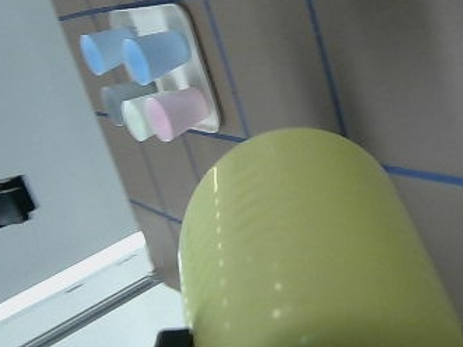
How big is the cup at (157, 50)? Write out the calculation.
Actual size: about 10.0 cm
Edges: (127, 66), (184, 37)
Size in the image = sqrt((184 - 127)^2 + (66 - 37)^2) = 64 px
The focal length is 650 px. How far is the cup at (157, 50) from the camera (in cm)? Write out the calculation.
Distance from the camera = focal length * actual size / size in the image = 650 * 10.0 / 64 = 101.6 cm
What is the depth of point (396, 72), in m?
0.690
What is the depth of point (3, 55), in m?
1.628
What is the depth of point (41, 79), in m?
1.674
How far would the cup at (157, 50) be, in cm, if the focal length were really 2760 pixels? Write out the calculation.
Distance from the camera = focal length * actual size / size in the image = 2760 * 10.0 / 64 = 431.2 cm
